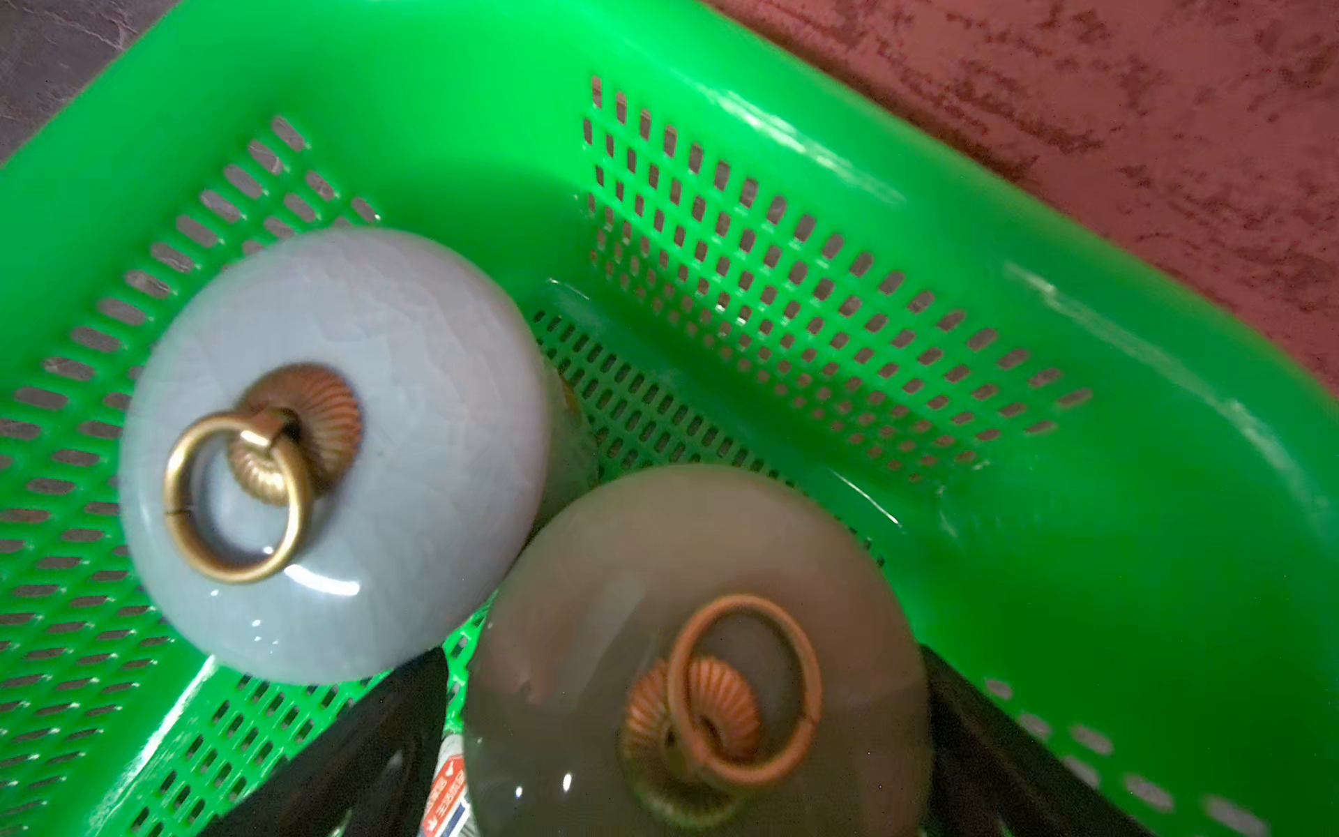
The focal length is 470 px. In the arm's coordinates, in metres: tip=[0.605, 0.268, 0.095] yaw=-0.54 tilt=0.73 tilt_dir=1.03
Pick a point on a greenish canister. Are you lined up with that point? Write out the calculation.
Greenish canister: at (696, 579)
Going straight down, the gripper lands at: (663, 679)
Offset right in the image ≈ 0.005 m
Offset up in the image ≈ 0.019 m
Image right, in the arm's axes = (cos(yaw), sin(yaw)) = (cos(-0.54), sin(-0.54)) = (0.858, -0.514)
Image up, in the arm's axes = (-sin(yaw), cos(yaw)) = (0.514, 0.858)
Move = offset right × image right + offset up × image up = 0.005 × (0.858, -0.514) + 0.019 × (0.514, 0.858) = (0.014, 0.014) m
New position = tip + move = (0.605, 0.268) + (0.014, 0.014) = (0.619, 0.282) m
Length of the move = √(0.014² + 0.014²) = 0.01980 m
Lined up (within 0.02 m)? 0.01980 < 0.02, so yes
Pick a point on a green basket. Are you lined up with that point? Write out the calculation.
Green basket: at (1160, 508)
Going straight down, the gripper lands at: (663, 679)
Offset right in the image ≈ 0.102 m
Offset up in the image ≈ 0.032 m
Image right, in the arm's axes = (cos(yaw), sin(yaw)) = (cos(-0.54), sin(-0.54)) = (0.858, -0.514)
Image up, in the arm's axes = (-sin(yaw), cos(yaw)) = (0.514, 0.858)
Move = offset right × image right + offset up × image up = 0.102 × (0.858, -0.514) + 0.032 × (0.514, 0.858) = (0.104, -0.025) m
New position = tip + move = (0.605, 0.268) + (0.104, -0.025) = (0.709, 0.243) m
Length of the move = √(0.104² + (-0.025)²) = 0.107 m
Lined up (within 0.02 m)? 0.107 ≥ 0.02, so no
